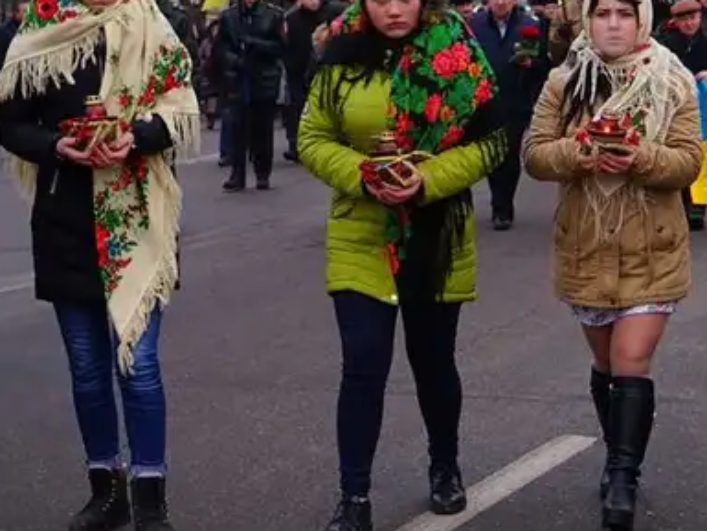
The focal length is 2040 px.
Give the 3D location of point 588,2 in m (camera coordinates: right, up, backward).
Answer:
(0.74, 0.83, -6.37)

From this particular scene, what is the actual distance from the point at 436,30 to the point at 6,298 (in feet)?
18.9

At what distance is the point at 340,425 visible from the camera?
20.8ft

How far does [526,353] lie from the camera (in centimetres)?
952

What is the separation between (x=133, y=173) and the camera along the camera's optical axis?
6.29 metres

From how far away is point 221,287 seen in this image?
11.9 meters

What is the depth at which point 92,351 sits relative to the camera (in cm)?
632

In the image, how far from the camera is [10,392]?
877 cm

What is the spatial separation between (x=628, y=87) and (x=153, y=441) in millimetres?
1825

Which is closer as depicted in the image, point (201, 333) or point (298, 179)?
point (201, 333)

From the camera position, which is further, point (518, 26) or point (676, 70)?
point (518, 26)

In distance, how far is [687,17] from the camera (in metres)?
14.7

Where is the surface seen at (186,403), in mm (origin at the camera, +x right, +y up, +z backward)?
(-679, -562, -8468)

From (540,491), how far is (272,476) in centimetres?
94

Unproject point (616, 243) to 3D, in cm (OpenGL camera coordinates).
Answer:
(82, 7, -632)

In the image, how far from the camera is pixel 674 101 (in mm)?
6365

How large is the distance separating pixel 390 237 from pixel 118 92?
0.93 m

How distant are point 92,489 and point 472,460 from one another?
1487mm

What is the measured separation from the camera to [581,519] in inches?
257

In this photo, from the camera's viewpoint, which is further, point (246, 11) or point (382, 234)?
point (246, 11)

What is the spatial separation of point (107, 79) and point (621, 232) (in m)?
1.64

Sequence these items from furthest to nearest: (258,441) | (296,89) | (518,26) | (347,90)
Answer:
(296,89) > (518,26) > (258,441) > (347,90)

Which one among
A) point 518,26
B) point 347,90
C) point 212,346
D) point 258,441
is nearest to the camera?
point 347,90
